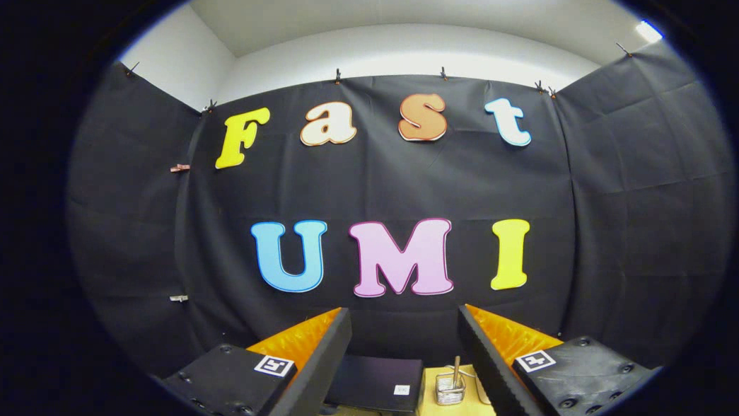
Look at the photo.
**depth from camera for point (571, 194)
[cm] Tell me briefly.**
Point (571, 194) has a depth from the camera of 79.4 centimeters.

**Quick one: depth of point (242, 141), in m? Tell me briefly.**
Relative to the camera, point (242, 141) sits at a depth of 1.023 meters.

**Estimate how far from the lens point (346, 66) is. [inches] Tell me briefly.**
From the viewpoint of this photo, point (346, 66) is 41.7 inches away.

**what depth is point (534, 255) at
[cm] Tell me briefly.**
Point (534, 255) is at a depth of 78.3 centimeters.

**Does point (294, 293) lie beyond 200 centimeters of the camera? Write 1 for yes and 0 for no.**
0

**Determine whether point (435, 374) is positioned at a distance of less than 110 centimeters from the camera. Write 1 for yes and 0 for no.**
1

